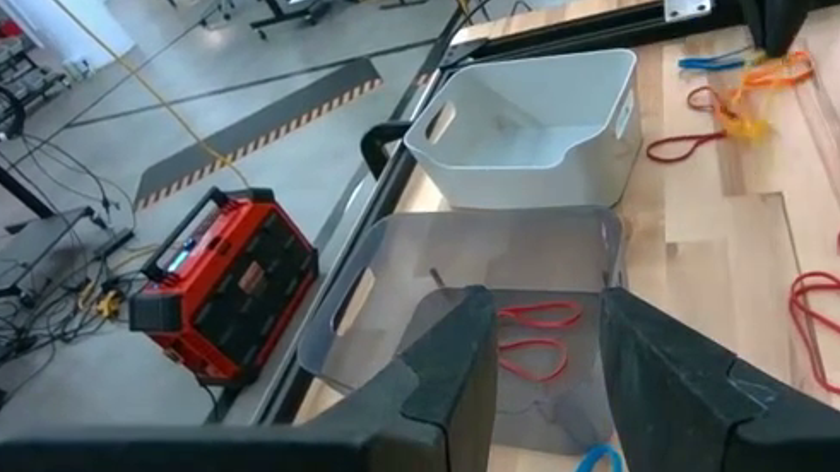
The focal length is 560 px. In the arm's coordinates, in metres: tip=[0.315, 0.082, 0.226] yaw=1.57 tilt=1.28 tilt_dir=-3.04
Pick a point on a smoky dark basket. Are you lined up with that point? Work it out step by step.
Smoky dark basket: pixel (538, 257)
Going straight down, the gripper lands: below the picture
Offset right in the picture ≈ -0.048 m
Offset up in the picture ≈ 0.230 m
Picture right, in the arm's axes = (cos(yaw), sin(yaw)) = (cos(1.57), sin(1.57)) = (0.001, 1.000)
Picture up, in the arm's axes = (-sin(yaw), cos(yaw)) = (-1.000, 0.001)
Move = offset right · picture right + offset up · picture up = -0.048 · (0.001, 1.000) + 0.230 · (-1.000, 0.001) = (-0.230, -0.048) m
Goal = tip + move = (0.315, 0.082) + (-0.230, -0.048) = (0.085, 0.034) m
Distance to move = √((-0.230)² + (-0.048)²) = 0.235 m
Lined up (within 0.02 m)? 0.235 ≥ 0.02, so no
